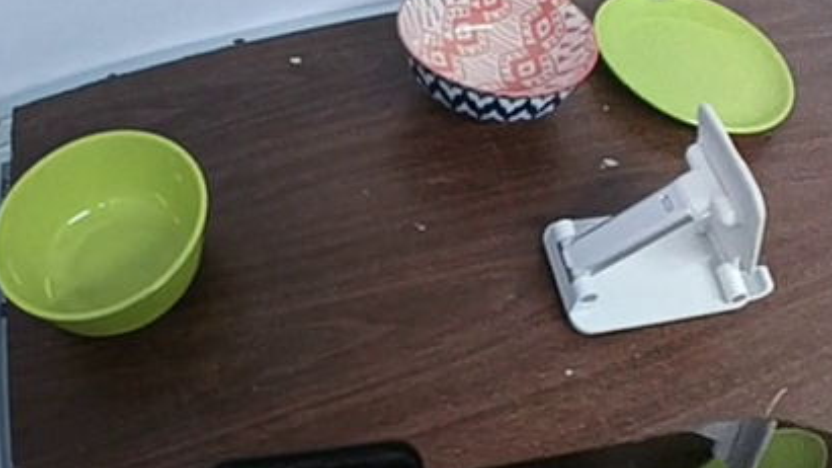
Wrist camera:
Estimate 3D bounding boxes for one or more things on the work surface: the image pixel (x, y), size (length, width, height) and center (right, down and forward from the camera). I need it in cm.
white phone stand: [693, 248], [12.2, 5.8, 9.1], [13.1, -0.3, 32.1] cm

